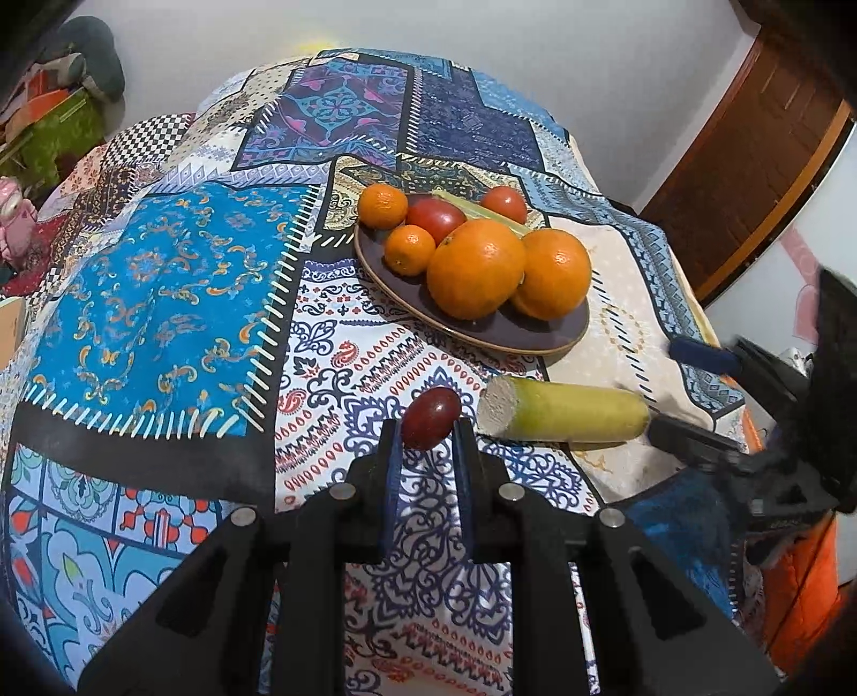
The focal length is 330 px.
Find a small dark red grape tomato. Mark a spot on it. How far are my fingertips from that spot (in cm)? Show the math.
Where the fingertips would meet: pixel (429, 431), depth ≈ 13.1 cm
Small dark red grape tomato: pixel (430, 418), depth ≈ 11.5 cm
Ahead = object depth − fingertip depth = 11.5 − 13.1 = -1.6 cm
Right of the fingertips ≈ 0.0 cm
Down from the fingertips ≈ -0.9 cm
Distance = √(ahead² + right² + down²) = √((-1.6)² + 0.0² + (-0.9)²) = 1.8 cm
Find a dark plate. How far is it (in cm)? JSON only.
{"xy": [541, 335], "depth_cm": 22.0}
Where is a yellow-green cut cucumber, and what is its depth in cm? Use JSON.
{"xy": [568, 414], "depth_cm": 15.7}
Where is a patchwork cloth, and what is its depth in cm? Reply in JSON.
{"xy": [177, 300], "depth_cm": 15.7}
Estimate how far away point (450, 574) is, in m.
0.117
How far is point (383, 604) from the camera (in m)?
0.097
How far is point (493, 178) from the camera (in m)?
0.372
